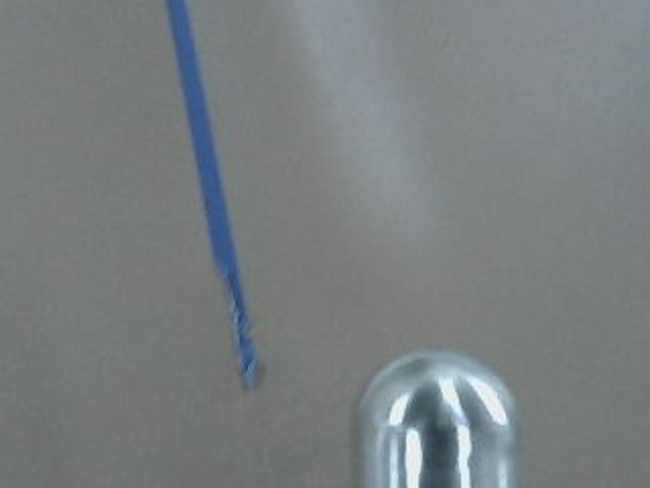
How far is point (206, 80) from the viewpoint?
49.4cm

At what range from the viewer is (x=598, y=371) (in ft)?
1.397

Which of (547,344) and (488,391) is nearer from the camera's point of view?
(488,391)

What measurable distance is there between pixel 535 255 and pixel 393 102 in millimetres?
107

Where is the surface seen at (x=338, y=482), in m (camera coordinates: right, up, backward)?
(0.006, -0.105, -0.410)

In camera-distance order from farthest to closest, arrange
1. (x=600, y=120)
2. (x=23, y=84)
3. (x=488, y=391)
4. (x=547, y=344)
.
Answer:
(x=23, y=84) > (x=600, y=120) > (x=547, y=344) > (x=488, y=391)

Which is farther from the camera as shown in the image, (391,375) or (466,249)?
(466,249)

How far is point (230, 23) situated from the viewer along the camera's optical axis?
0.501 metres

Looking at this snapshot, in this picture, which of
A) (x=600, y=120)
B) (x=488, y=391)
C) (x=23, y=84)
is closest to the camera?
(x=488, y=391)

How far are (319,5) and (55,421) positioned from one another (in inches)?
9.66

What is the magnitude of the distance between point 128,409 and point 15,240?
10.7 cm

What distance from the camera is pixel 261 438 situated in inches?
16.62

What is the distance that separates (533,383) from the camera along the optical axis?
425mm

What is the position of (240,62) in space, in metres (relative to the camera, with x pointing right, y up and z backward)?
(-0.044, 0.095, -0.506)

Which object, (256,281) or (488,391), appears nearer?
(488,391)

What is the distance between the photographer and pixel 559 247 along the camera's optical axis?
0.453 metres

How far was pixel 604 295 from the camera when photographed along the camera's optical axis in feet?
1.446

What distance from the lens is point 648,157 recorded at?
466mm

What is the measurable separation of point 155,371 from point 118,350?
0.021m

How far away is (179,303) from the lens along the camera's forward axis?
45.5 cm

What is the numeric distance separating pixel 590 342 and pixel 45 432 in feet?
0.833

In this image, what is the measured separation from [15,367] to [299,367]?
135 millimetres

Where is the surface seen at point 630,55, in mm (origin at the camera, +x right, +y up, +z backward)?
(158, 97, -490)
